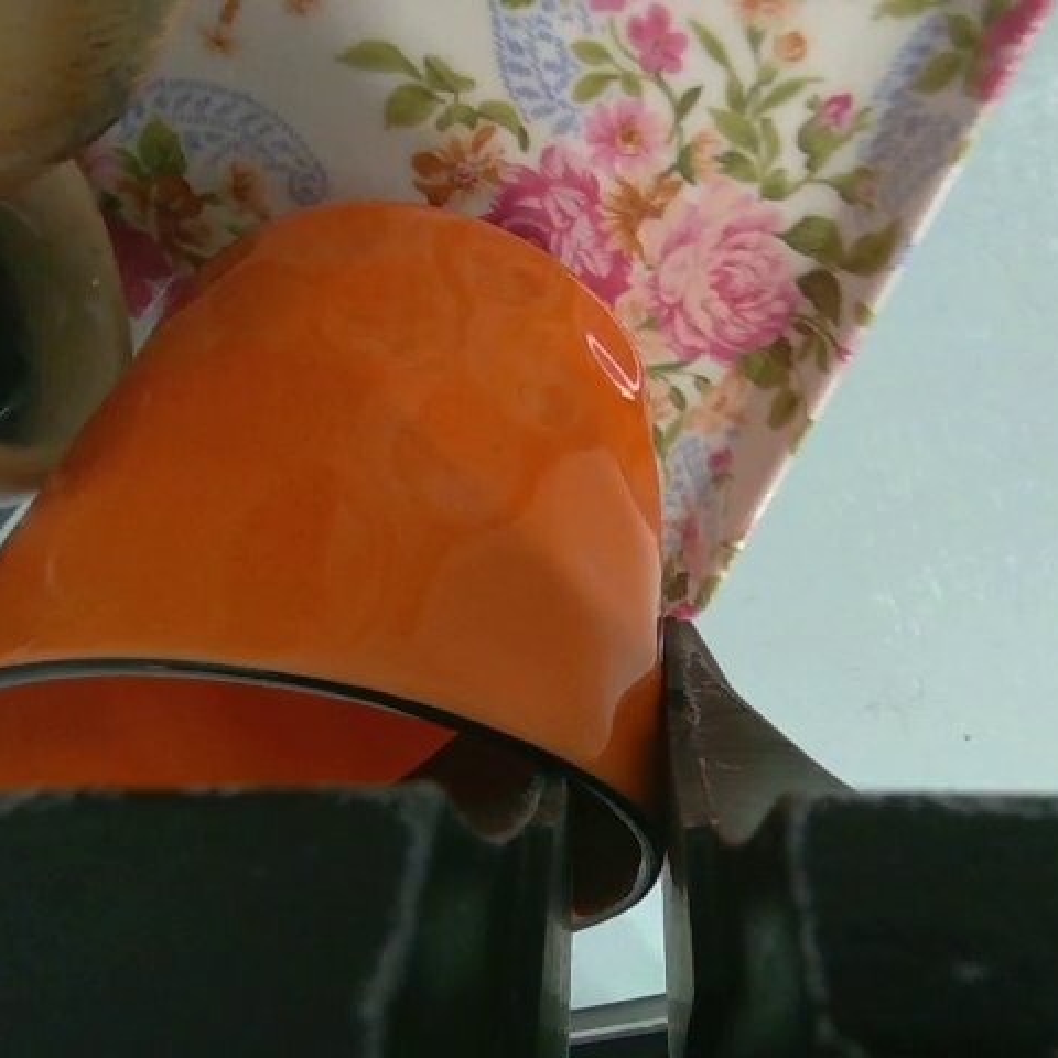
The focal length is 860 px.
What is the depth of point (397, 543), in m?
0.087
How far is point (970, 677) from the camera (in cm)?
23.9
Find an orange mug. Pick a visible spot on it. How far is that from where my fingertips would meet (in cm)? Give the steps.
Where the fingertips would meet: at (627, 638), depth ≈ 14.9 cm
Orange mug: at (349, 530), depth ≈ 8.6 cm
Ahead = object depth - fingertip depth = 8.6 - 14.9 = -6.3 cm
Right of the fingertips ≈ -2.7 cm
Down from the fingertips ≈ -1.8 cm
Straight-line distance = sqrt(ahead^2 + right^2 + down^2) = sqrt((-6.3)^2 + (-2.7)^2 + (-1.8)^2) = 7.1 cm
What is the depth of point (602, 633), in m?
0.099
